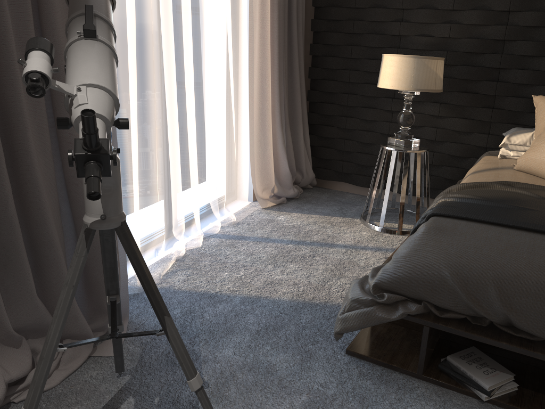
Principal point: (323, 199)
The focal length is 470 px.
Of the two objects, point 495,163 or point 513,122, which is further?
point 513,122

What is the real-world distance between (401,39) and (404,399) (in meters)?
2.91

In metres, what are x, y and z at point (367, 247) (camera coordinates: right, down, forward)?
(0.29, 0.32, 3.10)

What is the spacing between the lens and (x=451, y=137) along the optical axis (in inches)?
149

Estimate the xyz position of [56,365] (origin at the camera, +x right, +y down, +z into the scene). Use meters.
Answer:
(-0.98, 0.60, 1.71)

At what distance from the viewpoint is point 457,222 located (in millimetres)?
1935

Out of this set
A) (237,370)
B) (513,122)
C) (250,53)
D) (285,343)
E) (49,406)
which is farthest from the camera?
(513,122)

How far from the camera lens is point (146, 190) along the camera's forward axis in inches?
96.6

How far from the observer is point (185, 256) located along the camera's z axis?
2783 millimetres

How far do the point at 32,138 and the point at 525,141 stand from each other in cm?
279

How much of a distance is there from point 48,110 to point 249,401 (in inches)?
50.7

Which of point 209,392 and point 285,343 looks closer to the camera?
point 209,392

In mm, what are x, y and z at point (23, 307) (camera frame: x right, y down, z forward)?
(-1036, 371, 1614)

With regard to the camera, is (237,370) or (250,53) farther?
(250,53)

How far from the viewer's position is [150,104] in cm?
233

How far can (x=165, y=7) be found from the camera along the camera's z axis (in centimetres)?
231

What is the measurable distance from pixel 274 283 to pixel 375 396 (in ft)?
3.18

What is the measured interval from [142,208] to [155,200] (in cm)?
8

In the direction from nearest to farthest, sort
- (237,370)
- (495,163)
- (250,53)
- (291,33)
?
(237,370) < (495,163) < (250,53) < (291,33)

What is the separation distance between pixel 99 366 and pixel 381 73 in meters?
2.46

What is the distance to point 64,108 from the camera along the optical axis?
5.46 feet

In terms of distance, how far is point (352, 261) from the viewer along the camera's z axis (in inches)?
113

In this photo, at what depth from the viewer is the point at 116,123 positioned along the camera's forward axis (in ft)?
3.13
